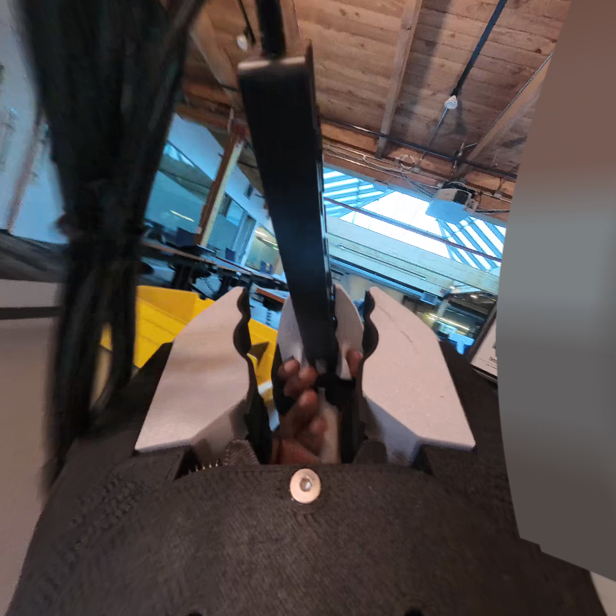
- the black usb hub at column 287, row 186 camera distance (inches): 3.7
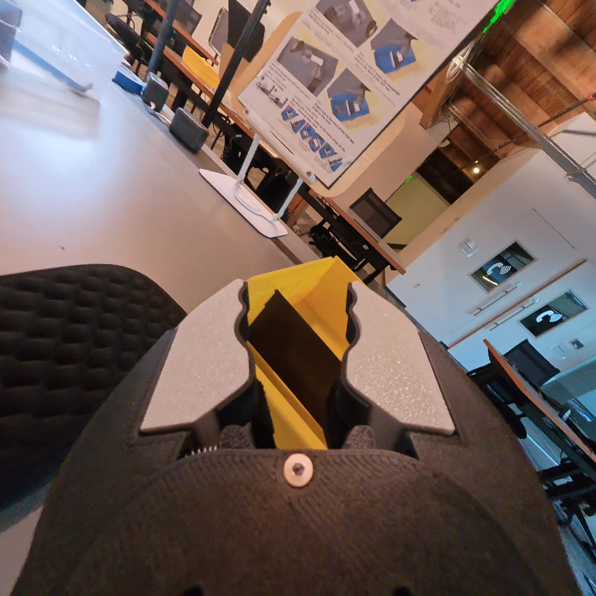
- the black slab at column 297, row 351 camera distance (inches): 10.6
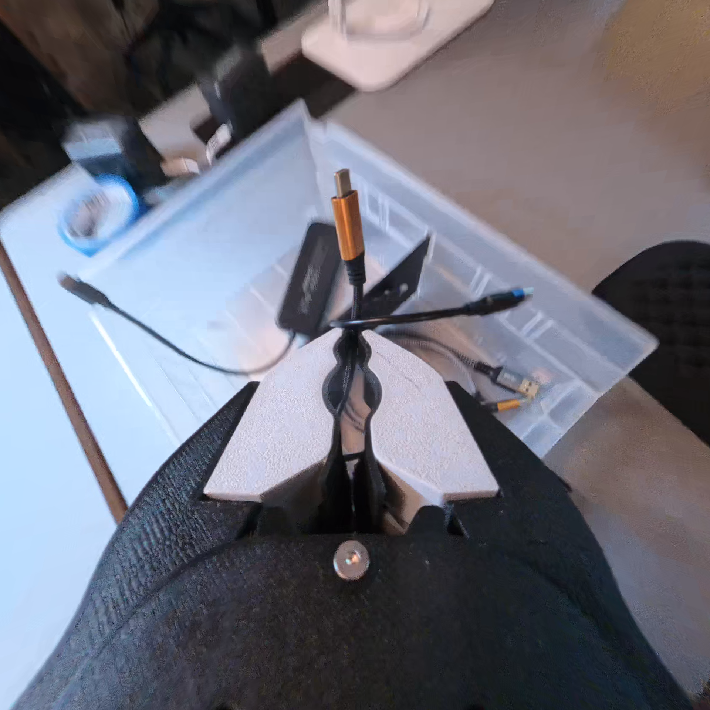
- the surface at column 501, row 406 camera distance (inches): 8.8
